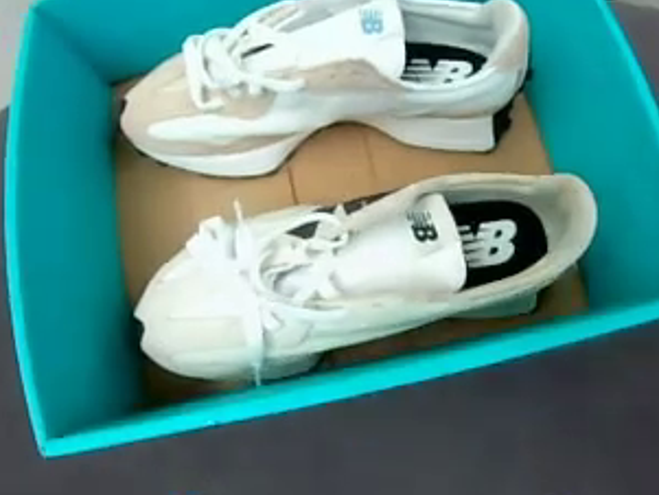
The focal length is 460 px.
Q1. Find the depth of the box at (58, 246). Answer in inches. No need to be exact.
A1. 10 inches

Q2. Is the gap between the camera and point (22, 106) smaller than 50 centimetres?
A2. yes

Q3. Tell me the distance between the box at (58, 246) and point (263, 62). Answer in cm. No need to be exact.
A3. 17 centimetres

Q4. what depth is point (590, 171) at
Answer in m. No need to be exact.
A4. 0.29 metres

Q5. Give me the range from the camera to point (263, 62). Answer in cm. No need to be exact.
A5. 27 centimetres

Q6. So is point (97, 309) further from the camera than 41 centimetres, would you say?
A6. no

